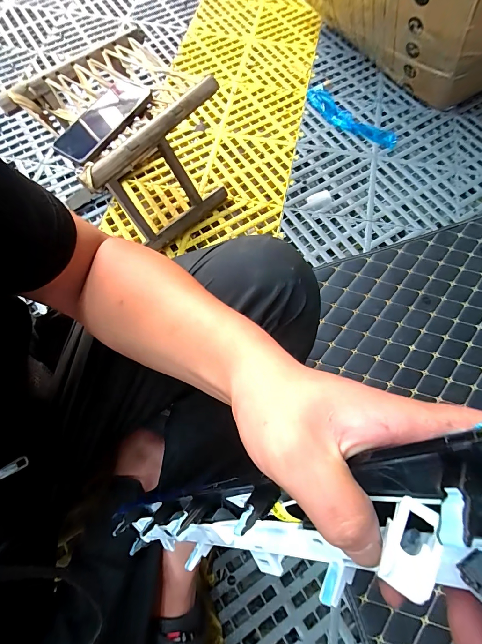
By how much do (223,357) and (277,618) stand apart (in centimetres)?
49.6

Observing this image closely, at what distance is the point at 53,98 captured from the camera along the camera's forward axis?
50.6cm

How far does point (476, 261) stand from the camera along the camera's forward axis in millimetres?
651

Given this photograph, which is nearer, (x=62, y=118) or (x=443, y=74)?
(x=62, y=118)

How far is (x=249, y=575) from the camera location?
1.581 feet

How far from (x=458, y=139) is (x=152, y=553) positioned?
1.108m

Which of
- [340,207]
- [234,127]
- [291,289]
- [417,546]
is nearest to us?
[417,546]

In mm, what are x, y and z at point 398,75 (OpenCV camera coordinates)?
(434, -676, 834)

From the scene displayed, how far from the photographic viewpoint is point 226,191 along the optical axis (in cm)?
71.9

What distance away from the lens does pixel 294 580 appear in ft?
1.539

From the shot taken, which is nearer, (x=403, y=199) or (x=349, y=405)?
(x=349, y=405)

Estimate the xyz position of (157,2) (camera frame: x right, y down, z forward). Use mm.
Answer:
(-285, -1088, 1035)

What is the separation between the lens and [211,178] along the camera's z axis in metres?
0.748

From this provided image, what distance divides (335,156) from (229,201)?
30.7 centimetres

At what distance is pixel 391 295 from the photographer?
62.5 cm

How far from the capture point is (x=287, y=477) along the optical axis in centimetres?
13.0

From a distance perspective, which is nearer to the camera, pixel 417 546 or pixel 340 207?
pixel 417 546

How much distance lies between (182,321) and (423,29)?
886mm

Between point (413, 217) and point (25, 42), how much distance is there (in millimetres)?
1271

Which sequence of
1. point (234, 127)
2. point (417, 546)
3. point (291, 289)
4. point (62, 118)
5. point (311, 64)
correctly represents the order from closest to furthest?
point (417, 546), point (291, 289), point (62, 118), point (234, 127), point (311, 64)

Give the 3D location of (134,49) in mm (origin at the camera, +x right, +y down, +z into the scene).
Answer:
(-192, -491, 547)

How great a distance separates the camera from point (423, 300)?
62.1cm

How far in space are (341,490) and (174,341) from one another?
14.5 cm
